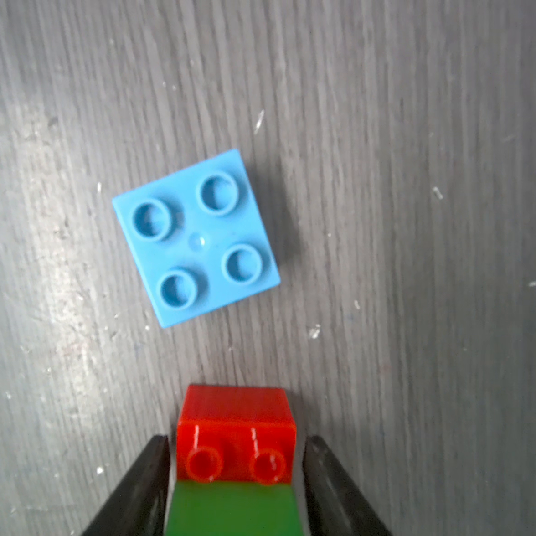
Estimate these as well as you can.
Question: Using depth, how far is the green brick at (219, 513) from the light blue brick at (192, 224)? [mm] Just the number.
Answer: 63

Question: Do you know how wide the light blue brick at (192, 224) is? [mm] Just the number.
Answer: 31

